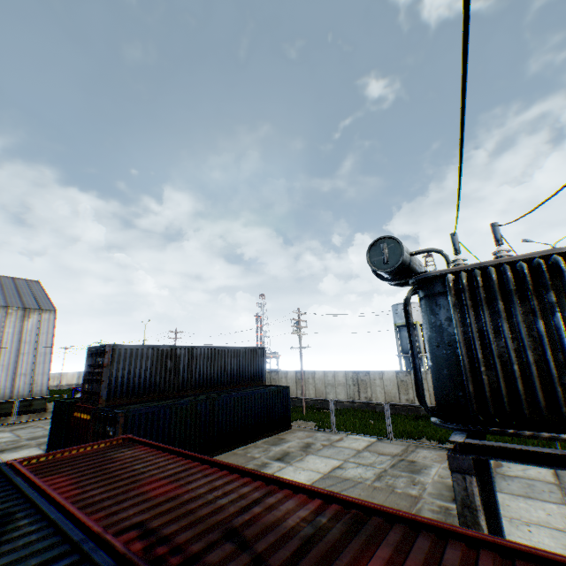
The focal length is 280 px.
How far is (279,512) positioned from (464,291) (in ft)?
14.6

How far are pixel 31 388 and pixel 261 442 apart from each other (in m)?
27.2

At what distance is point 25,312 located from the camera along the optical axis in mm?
31234

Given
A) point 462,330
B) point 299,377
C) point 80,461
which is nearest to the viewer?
point 462,330

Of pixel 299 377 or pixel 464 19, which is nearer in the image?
pixel 464 19

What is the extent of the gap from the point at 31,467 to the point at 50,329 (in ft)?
111

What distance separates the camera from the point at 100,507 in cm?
425

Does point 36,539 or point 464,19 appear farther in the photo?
point 36,539

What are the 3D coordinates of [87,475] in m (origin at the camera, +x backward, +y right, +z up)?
(-5.50, -3.79, -3.74)

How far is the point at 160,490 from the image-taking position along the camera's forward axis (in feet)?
15.6

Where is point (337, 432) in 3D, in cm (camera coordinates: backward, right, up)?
(-1919, 369, -1016)

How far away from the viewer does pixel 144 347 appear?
16.0 metres

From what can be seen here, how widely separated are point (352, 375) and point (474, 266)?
969 inches

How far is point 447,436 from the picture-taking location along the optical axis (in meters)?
17.2

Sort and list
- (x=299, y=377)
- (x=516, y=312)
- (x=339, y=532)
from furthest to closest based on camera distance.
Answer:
(x=299, y=377) > (x=516, y=312) > (x=339, y=532)

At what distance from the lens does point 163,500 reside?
14.5 ft

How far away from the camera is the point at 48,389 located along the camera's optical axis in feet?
98.8

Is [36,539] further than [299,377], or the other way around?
[299,377]

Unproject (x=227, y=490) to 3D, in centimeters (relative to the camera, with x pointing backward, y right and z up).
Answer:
(-466, -91, -342)

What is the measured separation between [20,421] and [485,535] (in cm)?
3818

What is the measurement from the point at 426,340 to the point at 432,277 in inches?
51.3

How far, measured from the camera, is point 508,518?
8.67 meters

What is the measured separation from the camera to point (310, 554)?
3.06 m
